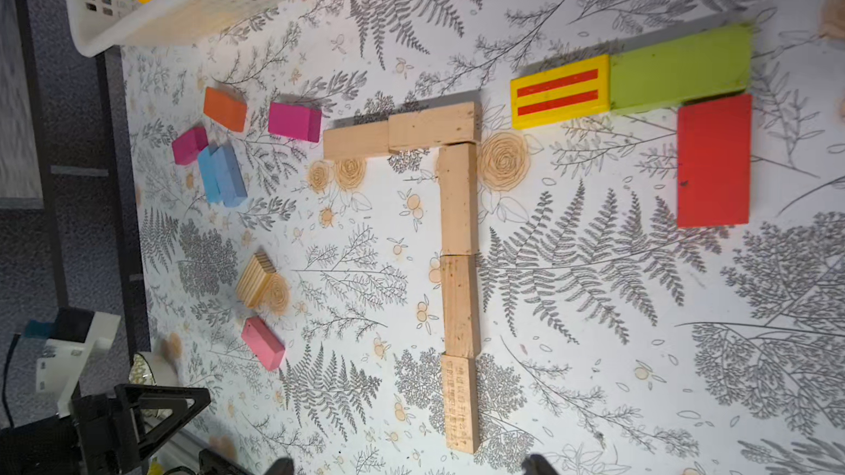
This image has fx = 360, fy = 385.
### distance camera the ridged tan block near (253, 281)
The camera is 42.4cm from the ridged tan block near (253, 281).

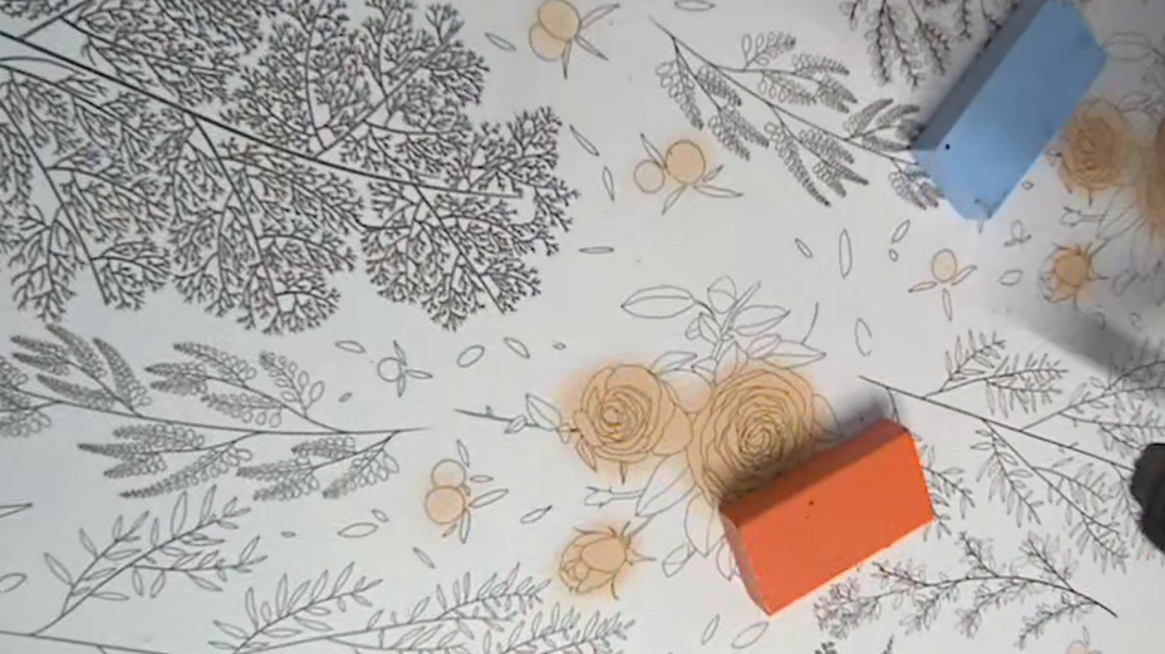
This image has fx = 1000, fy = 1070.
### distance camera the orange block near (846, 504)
The camera is 29.2cm from the orange block near (846, 504).

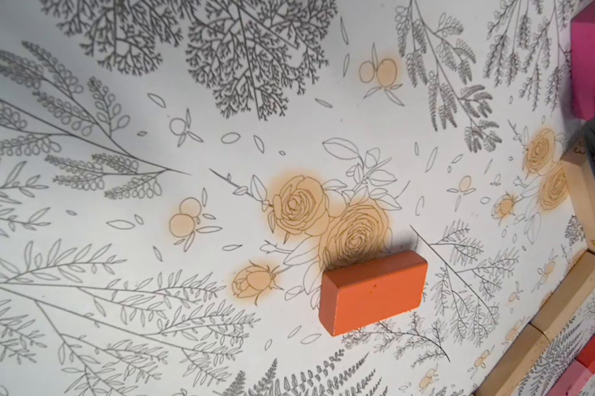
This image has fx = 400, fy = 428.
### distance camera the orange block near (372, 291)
The camera is 20.8cm from the orange block near (372, 291).

